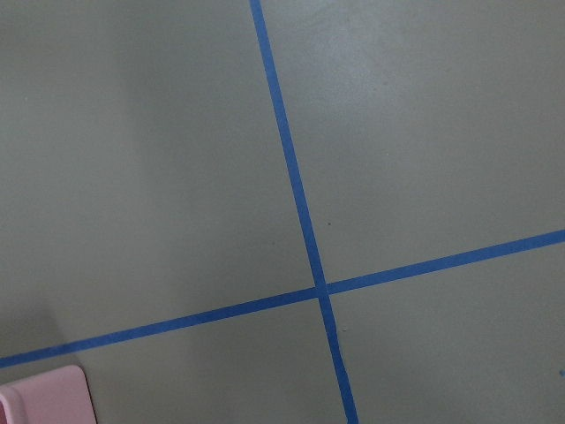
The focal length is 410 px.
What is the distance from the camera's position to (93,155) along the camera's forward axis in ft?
1.344

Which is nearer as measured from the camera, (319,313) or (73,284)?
(319,313)

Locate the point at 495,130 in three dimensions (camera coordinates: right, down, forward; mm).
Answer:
(186, -70, 355)

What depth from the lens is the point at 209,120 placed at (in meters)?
0.394

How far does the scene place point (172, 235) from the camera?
15.45 inches

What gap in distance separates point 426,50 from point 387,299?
227mm

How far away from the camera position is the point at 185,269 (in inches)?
15.30

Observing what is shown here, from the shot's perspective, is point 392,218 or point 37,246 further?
point 37,246

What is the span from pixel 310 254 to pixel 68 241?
0.798ft

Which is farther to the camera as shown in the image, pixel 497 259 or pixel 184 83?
pixel 184 83

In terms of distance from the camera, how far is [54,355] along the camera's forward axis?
0.404 m

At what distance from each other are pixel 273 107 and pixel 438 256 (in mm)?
202

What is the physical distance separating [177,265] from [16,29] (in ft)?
1.017

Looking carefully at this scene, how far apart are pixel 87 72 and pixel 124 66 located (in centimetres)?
4.0

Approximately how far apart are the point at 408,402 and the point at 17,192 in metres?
0.431

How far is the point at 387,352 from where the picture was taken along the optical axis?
35.7 cm

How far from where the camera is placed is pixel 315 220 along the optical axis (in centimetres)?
37.3

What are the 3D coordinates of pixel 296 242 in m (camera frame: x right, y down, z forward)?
(0.012, 0.029, 0.375)

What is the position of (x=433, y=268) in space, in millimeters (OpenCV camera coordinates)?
(131, 51, 355)

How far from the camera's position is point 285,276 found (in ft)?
1.228

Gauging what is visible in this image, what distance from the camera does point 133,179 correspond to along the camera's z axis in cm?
40.2
